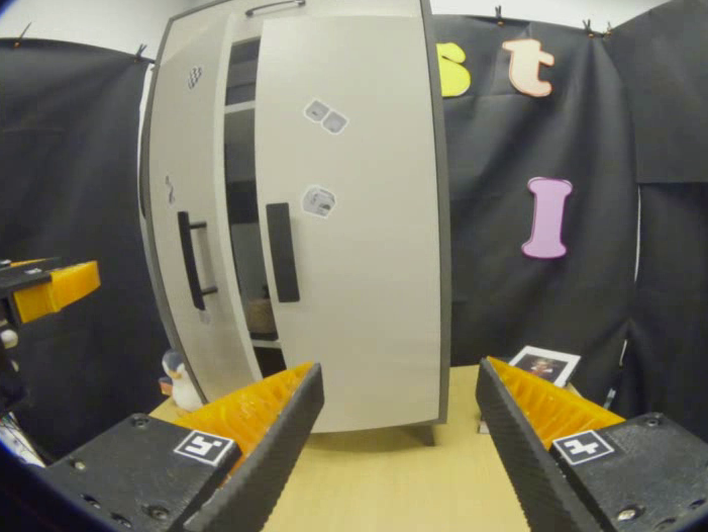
Query: Is the point at <304, 133> in excess of 200 mm from the lens?
A) Yes
B) No
Result: A)
Query: Is the point at <403, 163> in excess of 200 mm from the lens?
A) No
B) Yes
Result: B)
Query: Is the point at <573, 377> in excess of 600 mm from the lens?
A) Yes
B) No
Result: A)
Query: Is the point at <379, 224> in excess of 200 mm from the lens?
A) Yes
B) No
Result: A)
Query: Is the point at <251, 51> in excess of 200 mm from the lens?
A) Yes
B) No
Result: A)
